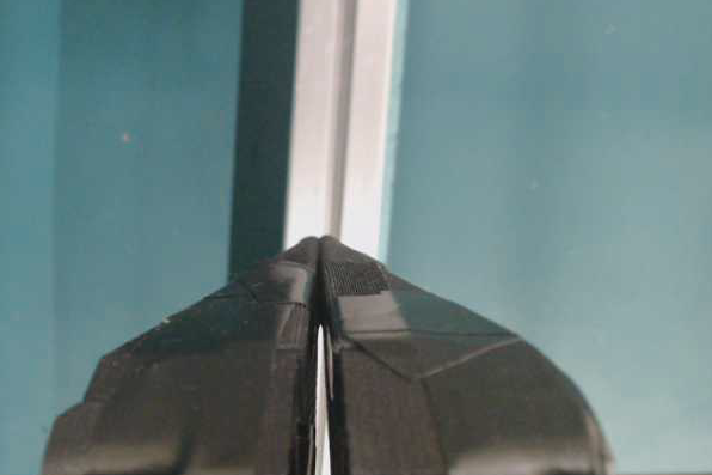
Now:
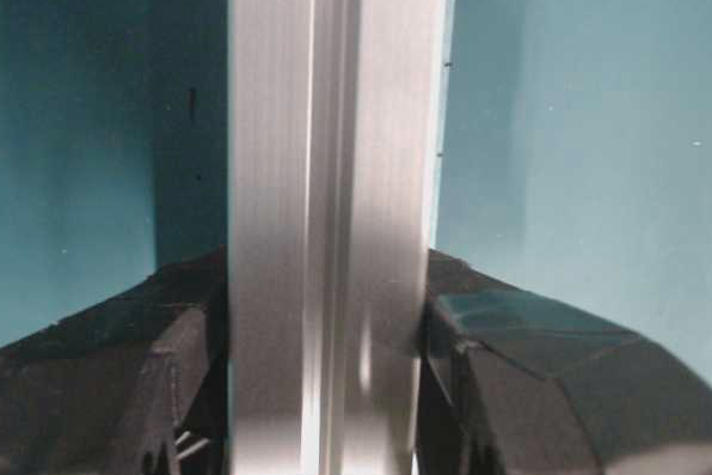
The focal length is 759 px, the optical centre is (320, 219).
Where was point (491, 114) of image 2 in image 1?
[420, 164]
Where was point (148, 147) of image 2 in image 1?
[228, 175]
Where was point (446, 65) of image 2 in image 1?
[395, 136]
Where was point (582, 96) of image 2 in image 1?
[470, 156]
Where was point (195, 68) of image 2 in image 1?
[257, 132]
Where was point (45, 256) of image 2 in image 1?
[164, 236]
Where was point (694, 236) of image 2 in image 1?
[536, 237]
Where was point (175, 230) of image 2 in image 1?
[240, 223]
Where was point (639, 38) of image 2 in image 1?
[500, 125]
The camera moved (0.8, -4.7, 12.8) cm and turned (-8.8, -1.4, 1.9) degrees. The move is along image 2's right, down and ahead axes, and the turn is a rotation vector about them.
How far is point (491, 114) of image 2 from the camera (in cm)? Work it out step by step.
Match in image 1: (420, 164)
Lens distortion: small
Corrected for the turn = (420, 164) rotated by (8.8, 1.4, -1.9) degrees = (438, 40)
Disparity in y = 40 - 114 = -74 px
Pixels from centre = 40 - 219 = -179 px
Depth = (focal length × move down - pixels from centre × move ahead) / disparity = (759 × (-4.7) - (-179) × 12.8) / (-74) = (-3567.3 - (-2291.2)) / (-74) = -1276.1 / (-74) = 17.2 cm
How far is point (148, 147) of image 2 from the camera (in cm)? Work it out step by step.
Match in image 1: (228, 175)
Lens distortion: small
Corrected for the turn = (228, 175) rotated by (8.8, 1.4, -1.9) degrees = (242, 59)
Disparity in x = 242 - 148 = 94 px
Pixels from centre = 242 - 320 = -78 px
Depth = (focal length × move right - pixels from centre × move ahead) / disparity = (759 × 0.8 - (-78) × 12.8) / 94 = (607.2 - (-998.4)) / 94 = 1605.6 / 94 = 17.1 cm
